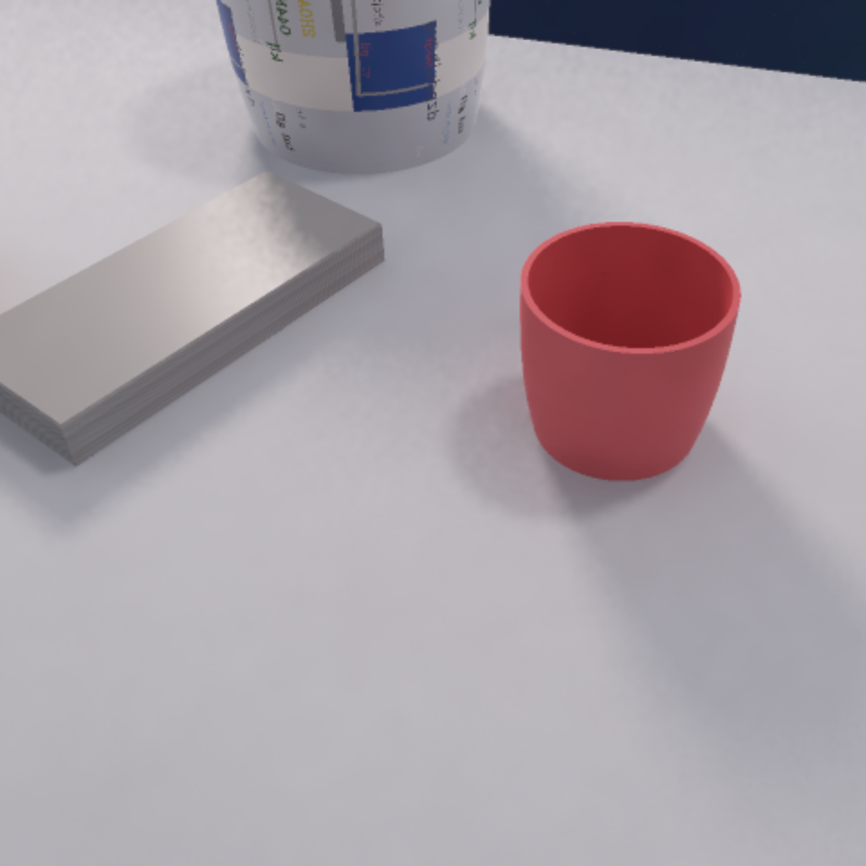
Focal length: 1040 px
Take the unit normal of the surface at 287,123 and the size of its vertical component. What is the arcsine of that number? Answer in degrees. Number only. 8
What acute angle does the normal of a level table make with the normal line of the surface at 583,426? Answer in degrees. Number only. 84
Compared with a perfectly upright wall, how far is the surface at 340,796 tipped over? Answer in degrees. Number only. 90
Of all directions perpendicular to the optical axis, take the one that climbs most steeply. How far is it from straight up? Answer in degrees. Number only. 44
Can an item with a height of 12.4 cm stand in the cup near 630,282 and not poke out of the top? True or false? false
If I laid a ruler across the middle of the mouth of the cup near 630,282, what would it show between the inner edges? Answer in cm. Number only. 7.0
